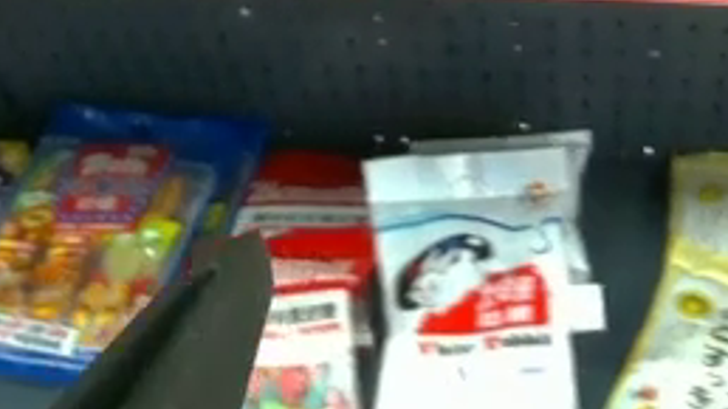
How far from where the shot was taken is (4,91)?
83.9cm

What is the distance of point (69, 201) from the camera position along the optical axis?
74.2 cm

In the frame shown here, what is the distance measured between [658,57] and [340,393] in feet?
1.059

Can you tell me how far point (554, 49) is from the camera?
2.199 ft

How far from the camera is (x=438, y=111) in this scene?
2.415ft

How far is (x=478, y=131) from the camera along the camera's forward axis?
0.739 m

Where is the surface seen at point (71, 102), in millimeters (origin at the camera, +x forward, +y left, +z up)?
(823, 230, 78)

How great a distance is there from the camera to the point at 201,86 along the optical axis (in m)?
0.779

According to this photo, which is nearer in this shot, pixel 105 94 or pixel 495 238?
pixel 495 238

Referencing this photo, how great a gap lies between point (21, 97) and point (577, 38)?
0.459 metres

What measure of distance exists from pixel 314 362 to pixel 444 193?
0.484 feet

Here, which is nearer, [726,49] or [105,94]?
[726,49]

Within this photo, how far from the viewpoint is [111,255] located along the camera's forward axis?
27.69 inches

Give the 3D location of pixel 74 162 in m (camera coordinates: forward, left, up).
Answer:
(0.769, 0.215, 0.029)

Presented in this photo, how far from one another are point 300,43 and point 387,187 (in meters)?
0.138

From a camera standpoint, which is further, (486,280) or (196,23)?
(196,23)

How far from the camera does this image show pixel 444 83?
71.6cm

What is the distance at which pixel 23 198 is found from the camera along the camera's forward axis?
0.754m

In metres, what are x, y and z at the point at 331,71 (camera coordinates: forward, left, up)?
(0.738, 0.022, 0.098)

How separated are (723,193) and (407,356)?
0.871ft

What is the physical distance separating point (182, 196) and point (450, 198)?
8.09 inches
